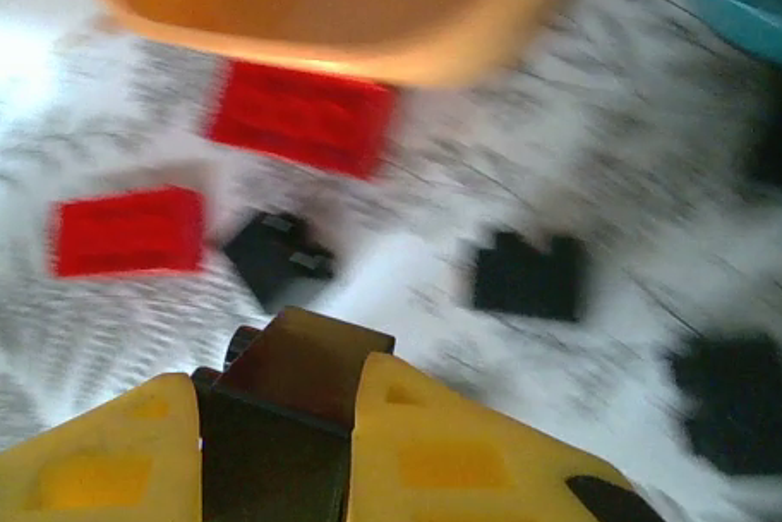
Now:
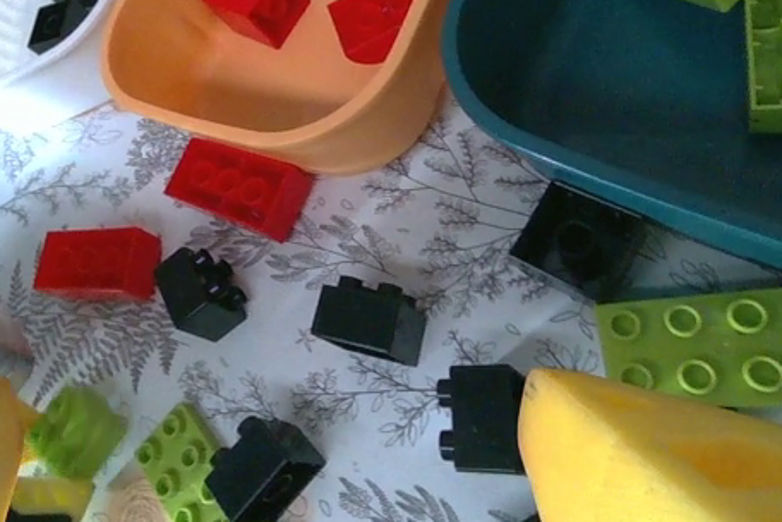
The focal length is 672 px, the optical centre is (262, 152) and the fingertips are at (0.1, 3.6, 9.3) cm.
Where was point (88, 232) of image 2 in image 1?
[112, 200]
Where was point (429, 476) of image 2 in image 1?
[633, 461]
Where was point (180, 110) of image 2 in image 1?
[204, 26]
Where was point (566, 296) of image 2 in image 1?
out of view
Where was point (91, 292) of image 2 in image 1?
[130, 272]
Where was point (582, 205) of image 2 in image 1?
out of view
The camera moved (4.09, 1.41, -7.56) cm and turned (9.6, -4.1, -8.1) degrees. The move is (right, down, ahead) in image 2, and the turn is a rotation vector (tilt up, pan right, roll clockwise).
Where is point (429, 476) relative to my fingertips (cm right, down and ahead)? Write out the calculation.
Match in image 1: (633, 461)
Lens distortion: small
Without the rotation = (633, 461) rotated by (-9.6, 4.1, 8.1) degrees = (680, 692)
Parallax in x = 680 - 429 = 251 px
Pixels from centre = 680 - 262 = 418 px
Depth = (focal length × move right - pixels from centre × move ahead) / parallax = (672 × 4.09 - 418 × (-7.56)) / 251 = (2748.48 - (-3160.08)) / 251 = 5908.56 / 251 = 23.5 cm
Right of the camera = (x - centre x) × depth / focal length = (429 - 262) × 23.5 / 672 = 5.8 cm
Down from the camera = (y - centre y) × depth / focal length = (476 - 152) × 23.5 / 672 = 11.3 cm
From the fingertips = (right, down, depth) - fingertips = (5.8, 11.3, 23.5) - (0.1, 3.6, 9.3) = (5.7, 7.7, 14.2) cm
If I closed now, would that point be between the fingertips? no
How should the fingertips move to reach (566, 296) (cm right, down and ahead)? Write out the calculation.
Match in image 1: out of view, so can't triangulate
Estimated depth ≈ 23.6 cm
Right of the camera = (x - centre x) × depth / focal length = (566 - 262) × 23.6 / 672 = 10.7 cm
Down from the camera = (y - centre y) × depth / focal length = (296 - 152) × 23.6 / 672 = 5.1 cm
From the fingertips = (right, down, depth) - fingertips = (10.7, 5.1, 23.6) - (0.1, 3.6, 9.3) = (10.6, 1.5, 14.3) cm
If I closed now, would that point be between the fingertips? no
